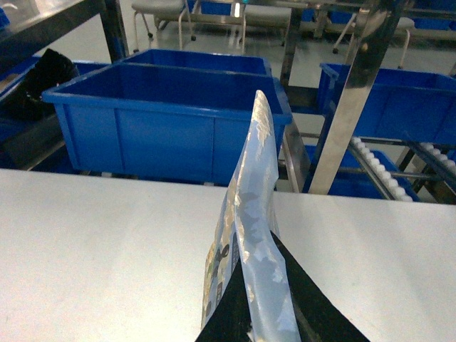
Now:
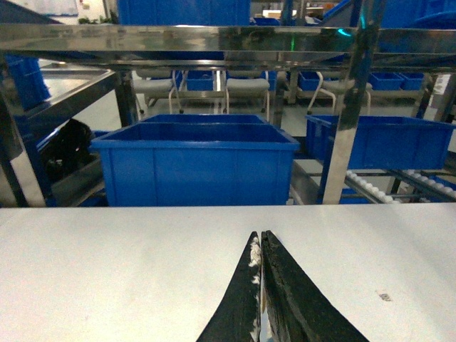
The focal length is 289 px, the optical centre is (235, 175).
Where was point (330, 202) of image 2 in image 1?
[317, 191]
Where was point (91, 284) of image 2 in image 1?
[20, 276]
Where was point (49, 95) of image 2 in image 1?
[8, 21]
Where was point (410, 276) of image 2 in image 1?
[386, 303]
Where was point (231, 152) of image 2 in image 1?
[207, 121]
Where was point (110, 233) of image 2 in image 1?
[57, 209]
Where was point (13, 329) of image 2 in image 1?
out of view
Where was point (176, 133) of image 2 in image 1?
[161, 79]
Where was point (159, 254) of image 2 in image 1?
[105, 242]
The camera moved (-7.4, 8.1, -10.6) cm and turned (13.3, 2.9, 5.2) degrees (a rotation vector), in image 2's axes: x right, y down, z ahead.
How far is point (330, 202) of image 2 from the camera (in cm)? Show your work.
In image 1: (317, 191)
Lens distortion: small
With the camera's turn undone = (317, 191) rotated by (-13.3, -2.9, -5.2) degrees = (308, 252)
Shift in y = 252 - 202 = 50 px
Pixels from centre = 252 - 175 = 77 px
Depth = (focal length * move down - pixels from centre * move ahead) / shift = (289 * 8.1 - 77 * (-10.6)) / 50 = (2340.9 - (-816.2)) / 50 = 3157.1 / 50 = 63.1 cm
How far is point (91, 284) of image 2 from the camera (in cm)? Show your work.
In image 1: (20, 276)
Lens distortion: small
With the camera's turn undone = (20, 276) rotated by (-13.3, -2.9, -5.2) degrees = (-19, 391)
Shift in x = -19 - 91 = -110 px
Pixels from centre = -19 - 235 = -254 px
Depth = (focal length * move right - pixels from centre * move ahead) / shift = (289 * (-7.4) - (-254) * (-10.6)) / (-110) = (-2138.6 - 2692.4) / (-110) = -4831 / (-110) = 43.9 cm
